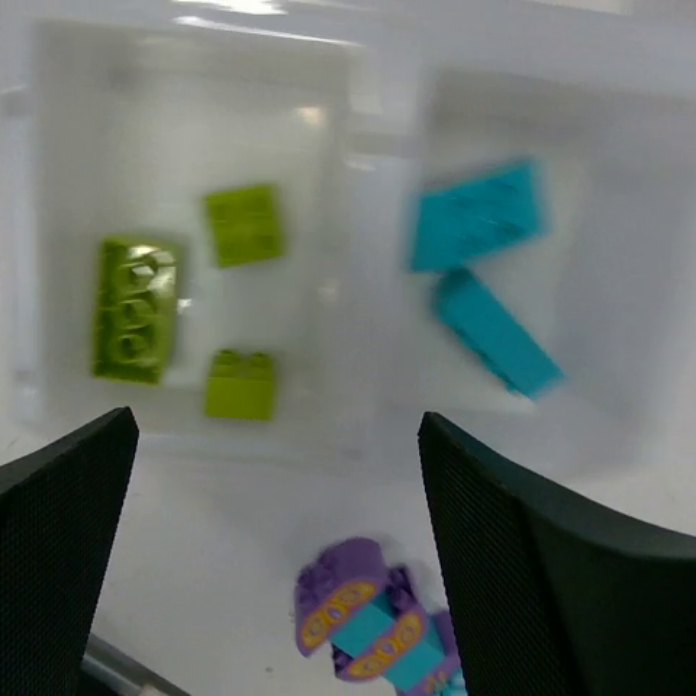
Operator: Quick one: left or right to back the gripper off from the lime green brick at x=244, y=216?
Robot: Right
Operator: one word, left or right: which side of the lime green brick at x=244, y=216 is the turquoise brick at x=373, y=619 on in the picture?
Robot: Right
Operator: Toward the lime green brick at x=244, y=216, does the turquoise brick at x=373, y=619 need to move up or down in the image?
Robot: Up
